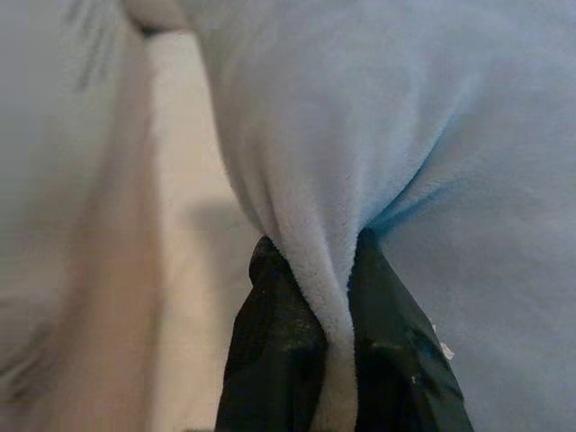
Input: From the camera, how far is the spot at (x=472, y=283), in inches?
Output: 3.6
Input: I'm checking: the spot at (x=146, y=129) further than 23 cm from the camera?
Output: yes
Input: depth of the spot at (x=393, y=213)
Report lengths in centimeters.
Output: 9.3
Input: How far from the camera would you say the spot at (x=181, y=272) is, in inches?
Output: 13.6
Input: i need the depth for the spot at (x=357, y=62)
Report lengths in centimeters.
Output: 10.7
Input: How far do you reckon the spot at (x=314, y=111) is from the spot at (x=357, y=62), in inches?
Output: 1.2
